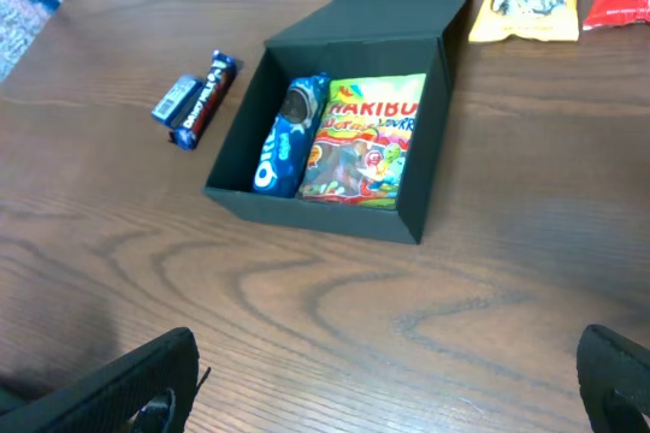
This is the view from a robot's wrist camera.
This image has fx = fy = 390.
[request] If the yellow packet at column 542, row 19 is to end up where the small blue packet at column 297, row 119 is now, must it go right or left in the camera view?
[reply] Left.
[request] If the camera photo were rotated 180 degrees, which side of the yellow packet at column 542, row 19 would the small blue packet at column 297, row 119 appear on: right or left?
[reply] Right.
